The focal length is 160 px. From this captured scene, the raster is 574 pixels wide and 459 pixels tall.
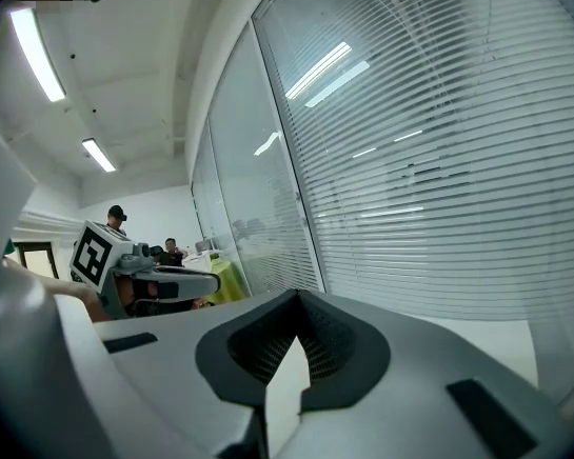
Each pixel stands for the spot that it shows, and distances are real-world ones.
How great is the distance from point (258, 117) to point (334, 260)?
79.0cm

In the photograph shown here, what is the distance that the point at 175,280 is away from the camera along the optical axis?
6.85 inches

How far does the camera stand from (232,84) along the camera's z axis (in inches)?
33.80

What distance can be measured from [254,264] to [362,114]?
1.24 meters

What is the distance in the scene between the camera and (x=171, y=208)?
369.3cm

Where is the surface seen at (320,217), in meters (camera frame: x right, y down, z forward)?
(0.128, -0.046, 0.595)

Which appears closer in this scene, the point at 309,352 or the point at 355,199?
the point at 309,352

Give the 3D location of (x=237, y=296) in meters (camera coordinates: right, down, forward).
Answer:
(-0.563, 0.757, 1.728)

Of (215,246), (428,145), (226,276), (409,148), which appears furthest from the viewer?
(215,246)

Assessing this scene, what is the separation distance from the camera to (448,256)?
28.0 centimetres

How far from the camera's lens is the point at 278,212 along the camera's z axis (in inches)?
31.46

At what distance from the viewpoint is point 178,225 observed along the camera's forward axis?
3.76m

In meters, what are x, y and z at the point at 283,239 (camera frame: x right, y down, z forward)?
(-0.017, 0.053, 0.837)

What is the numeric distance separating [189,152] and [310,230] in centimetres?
342.9

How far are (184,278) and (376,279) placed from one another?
515mm

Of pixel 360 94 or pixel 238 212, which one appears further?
pixel 238 212

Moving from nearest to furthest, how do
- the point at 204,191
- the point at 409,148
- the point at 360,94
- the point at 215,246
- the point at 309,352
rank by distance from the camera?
the point at 309,352 < the point at 409,148 < the point at 360,94 < the point at 204,191 < the point at 215,246

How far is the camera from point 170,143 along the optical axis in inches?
120.00

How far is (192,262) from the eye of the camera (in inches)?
62.86

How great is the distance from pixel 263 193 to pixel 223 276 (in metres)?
1.21

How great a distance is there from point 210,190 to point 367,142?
6.513ft

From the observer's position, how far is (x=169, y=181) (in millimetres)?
3642

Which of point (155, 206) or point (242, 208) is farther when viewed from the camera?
point (155, 206)
